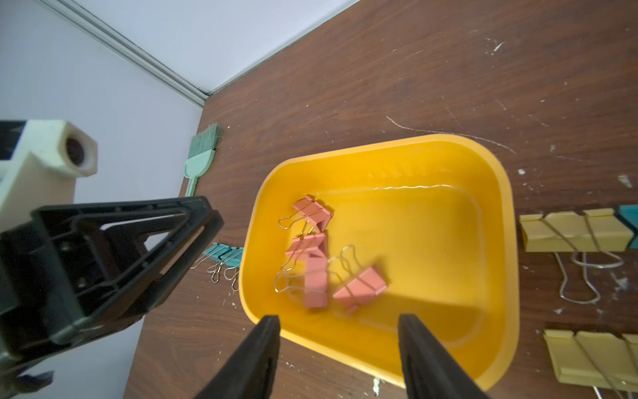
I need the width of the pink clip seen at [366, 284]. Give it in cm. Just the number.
2.9
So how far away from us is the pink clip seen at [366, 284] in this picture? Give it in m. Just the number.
0.223
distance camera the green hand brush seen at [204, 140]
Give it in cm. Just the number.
56.2
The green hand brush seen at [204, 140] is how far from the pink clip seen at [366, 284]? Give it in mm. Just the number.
534
